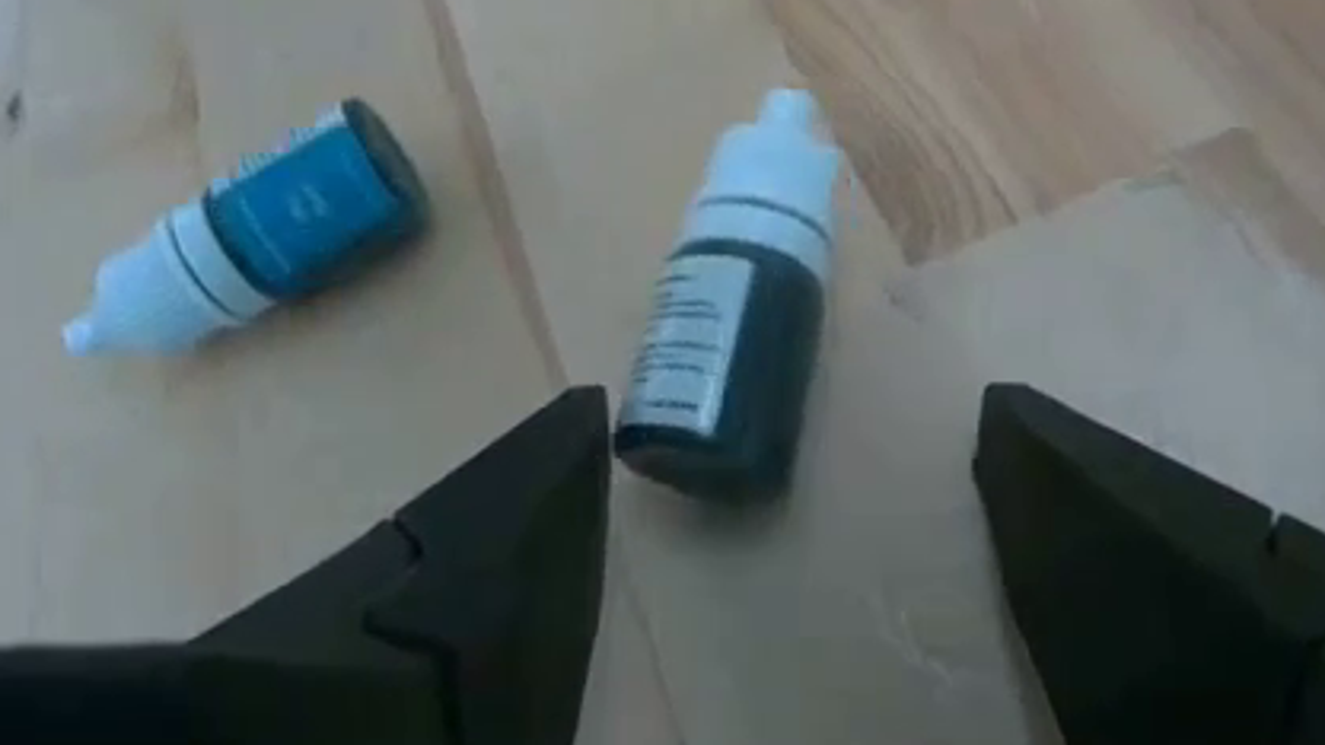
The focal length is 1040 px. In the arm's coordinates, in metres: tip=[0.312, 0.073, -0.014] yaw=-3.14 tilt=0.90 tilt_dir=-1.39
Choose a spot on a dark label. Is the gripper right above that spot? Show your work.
Dark label: at (730, 319)
Where the gripper would land: (803, 423)
Offset right in the image ~ -0.006 m
Offset up in the image ~ 0.008 m
Image right, in the arm's axes = (cos(yaw), sin(yaw)) = (cos(-3.14), sin(-3.14)) = (-1.000, -0.002)
Image up, in the arm's axes = (-sin(yaw), cos(yaw)) = (0.002, -1.000)
Move = offset right * image right + offset up * image up = -0.006 * (-1.000, -0.002) + 0.008 * (0.002, -1.000) = (0.006, -0.008) m
New position = tip + move = (0.312, 0.073) + (0.006, -0.008) = (0.318, 0.065) m
Distance to move = sqrt(0.006**2 + (-0.008)**2) = 0.010 m
Lined up (within 0.02 m)? 0.010 < 0.02, so yes
